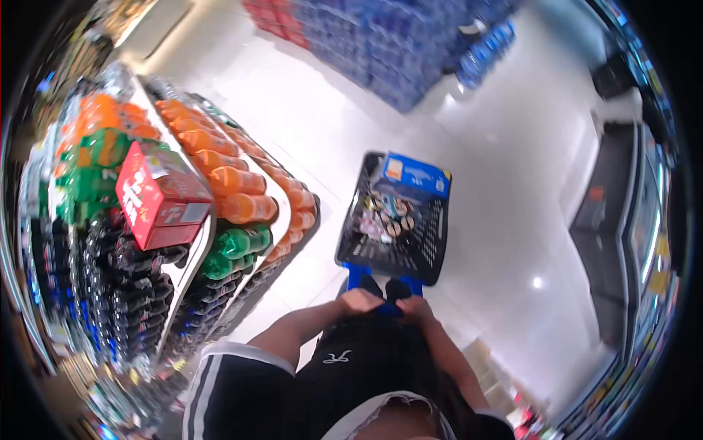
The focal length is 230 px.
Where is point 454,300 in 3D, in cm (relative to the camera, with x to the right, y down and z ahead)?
(74.1, 53.7, 127.2)

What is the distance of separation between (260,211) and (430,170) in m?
0.640

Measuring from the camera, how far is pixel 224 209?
625 mm

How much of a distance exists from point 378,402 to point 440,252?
69.1cm

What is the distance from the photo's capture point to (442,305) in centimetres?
124.0

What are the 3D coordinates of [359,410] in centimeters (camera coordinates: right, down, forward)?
(1.8, 18.3, 15.6)

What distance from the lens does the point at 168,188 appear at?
380mm

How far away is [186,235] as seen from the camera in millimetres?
493

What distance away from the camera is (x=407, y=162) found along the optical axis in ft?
2.604

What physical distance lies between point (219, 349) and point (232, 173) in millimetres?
589

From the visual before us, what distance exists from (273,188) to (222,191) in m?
0.307

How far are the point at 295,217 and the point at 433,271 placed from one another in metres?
0.668

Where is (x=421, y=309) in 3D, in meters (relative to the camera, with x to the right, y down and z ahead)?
(0.203, 0.231, 0.516)

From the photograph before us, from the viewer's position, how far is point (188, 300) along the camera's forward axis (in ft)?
2.424

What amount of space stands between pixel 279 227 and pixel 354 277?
1.252 ft

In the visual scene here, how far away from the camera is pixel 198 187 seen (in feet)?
1.576

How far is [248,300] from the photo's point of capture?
137.0 cm

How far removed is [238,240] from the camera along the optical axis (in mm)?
679
